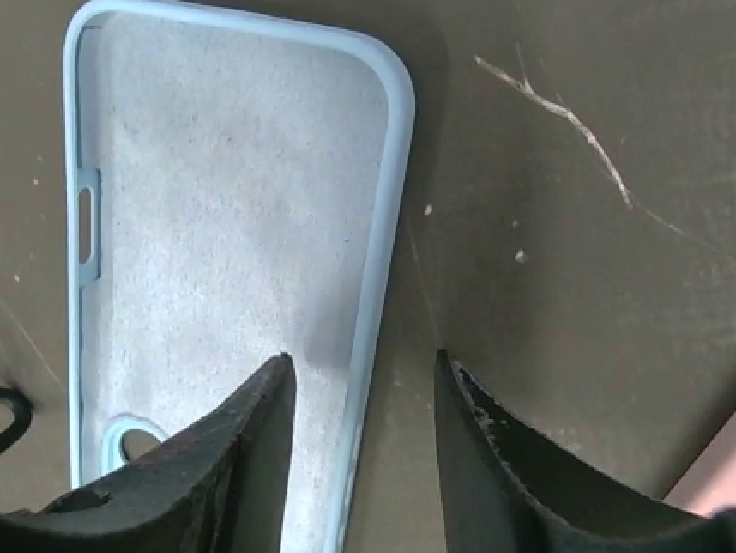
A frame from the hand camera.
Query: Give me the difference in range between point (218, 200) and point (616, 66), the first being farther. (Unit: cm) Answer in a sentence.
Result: Point (218, 200) is 3.1 centimeters farther back.
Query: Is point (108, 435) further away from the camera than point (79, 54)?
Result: yes
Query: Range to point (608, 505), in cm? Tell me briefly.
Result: Around 7.1 centimeters.
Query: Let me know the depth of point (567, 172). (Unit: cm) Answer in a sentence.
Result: I'd say 13.0 centimeters.
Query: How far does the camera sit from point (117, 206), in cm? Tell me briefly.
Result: Depth: 16.1 centimeters.
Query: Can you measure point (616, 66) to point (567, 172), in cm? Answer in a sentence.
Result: My estimate is 2.1 centimeters.
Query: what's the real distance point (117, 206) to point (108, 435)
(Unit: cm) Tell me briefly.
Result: Straight line: 6.6 centimeters.
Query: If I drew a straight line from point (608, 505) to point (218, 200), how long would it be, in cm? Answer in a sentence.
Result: The distance is about 10.8 centimeters.
